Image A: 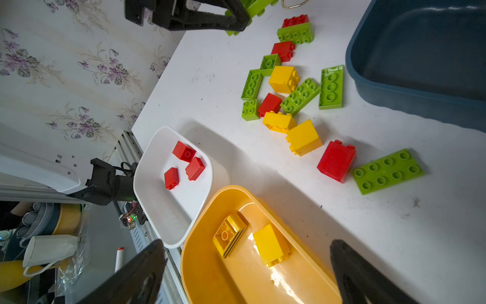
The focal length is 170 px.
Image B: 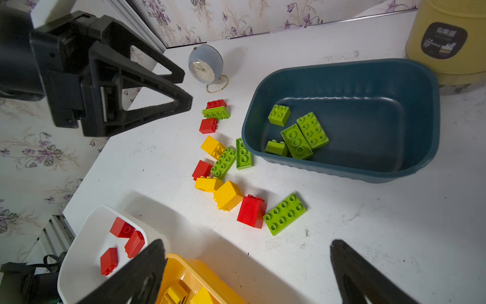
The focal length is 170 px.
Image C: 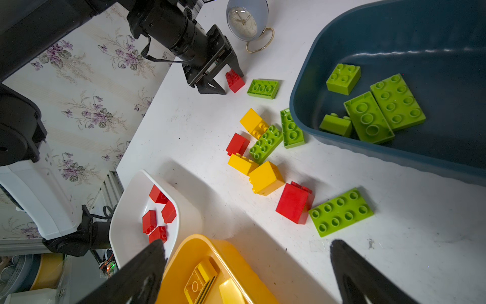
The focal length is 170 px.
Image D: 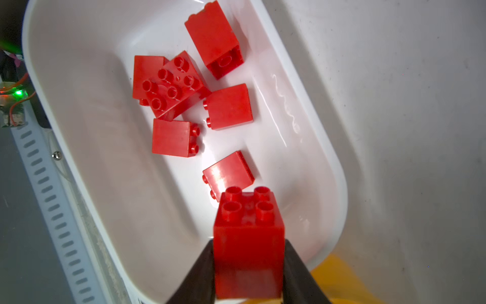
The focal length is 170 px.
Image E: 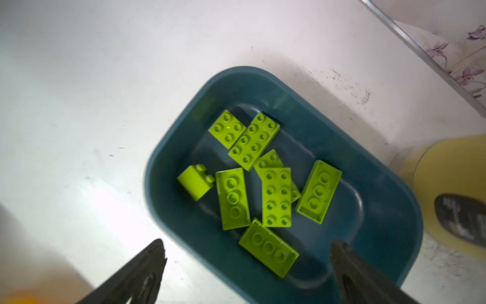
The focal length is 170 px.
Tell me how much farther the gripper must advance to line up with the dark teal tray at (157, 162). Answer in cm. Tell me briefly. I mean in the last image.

About 7.2 cm.

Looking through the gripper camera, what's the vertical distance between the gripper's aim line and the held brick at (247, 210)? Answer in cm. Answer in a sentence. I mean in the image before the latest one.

It's 2.4 cm up.

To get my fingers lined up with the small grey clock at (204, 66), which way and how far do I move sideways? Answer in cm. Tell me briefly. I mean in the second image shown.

Around 10.0 cm to the left.

